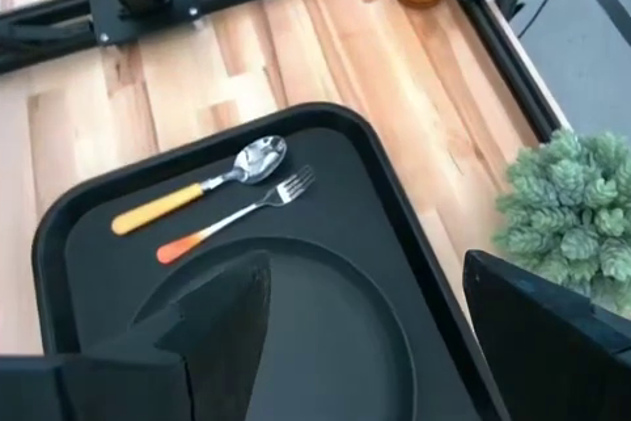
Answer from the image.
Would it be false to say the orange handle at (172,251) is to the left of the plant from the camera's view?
No
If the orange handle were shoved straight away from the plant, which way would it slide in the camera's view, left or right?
Left
